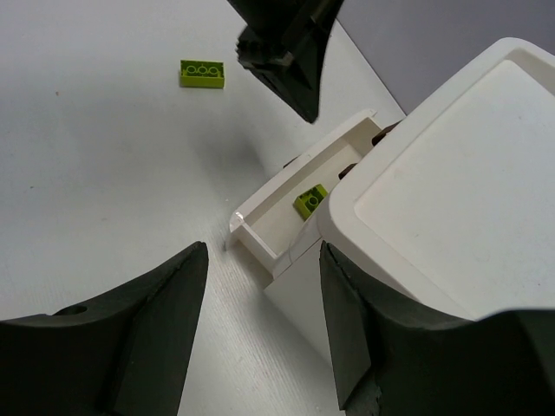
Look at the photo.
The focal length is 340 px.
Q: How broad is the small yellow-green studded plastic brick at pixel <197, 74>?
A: 3.8 cm
